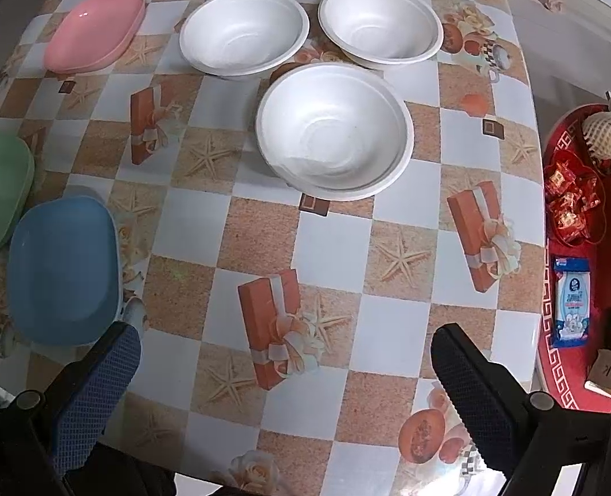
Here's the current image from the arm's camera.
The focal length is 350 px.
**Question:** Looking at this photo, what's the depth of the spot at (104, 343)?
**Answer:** about 9 centimeters

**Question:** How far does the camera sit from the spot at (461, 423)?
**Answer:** about 26 centimeters

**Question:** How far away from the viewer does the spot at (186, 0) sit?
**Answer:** about 35 centimeters

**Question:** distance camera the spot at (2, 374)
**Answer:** about 26 centimeters

